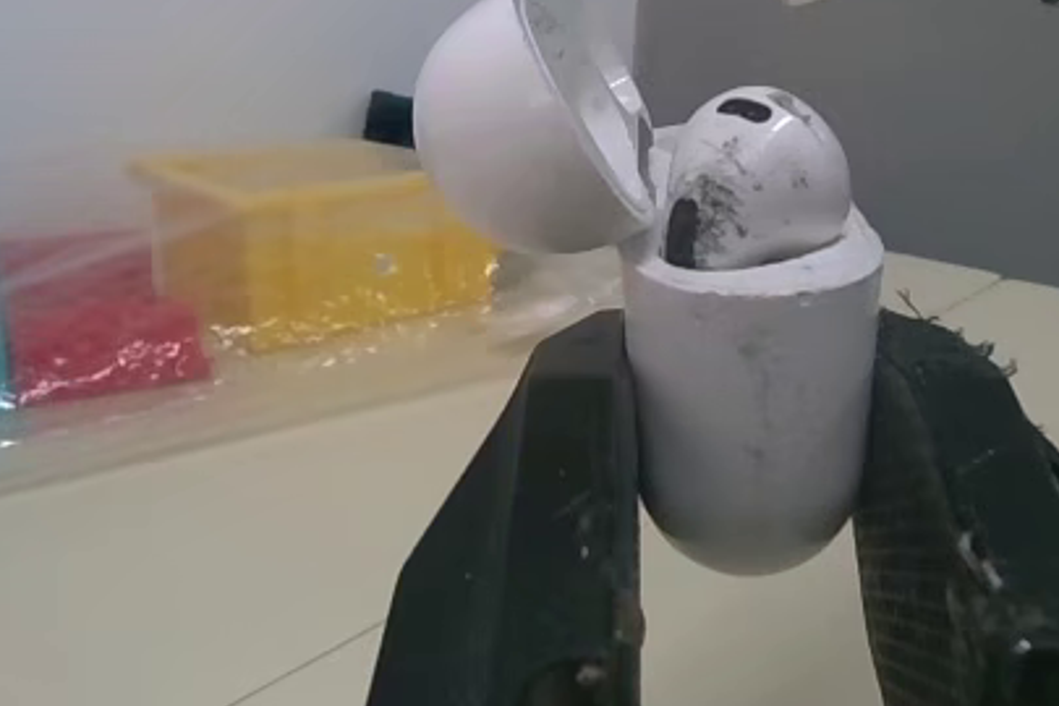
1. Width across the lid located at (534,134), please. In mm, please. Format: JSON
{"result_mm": 18}
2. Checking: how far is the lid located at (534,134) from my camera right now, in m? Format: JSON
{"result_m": 0.071}
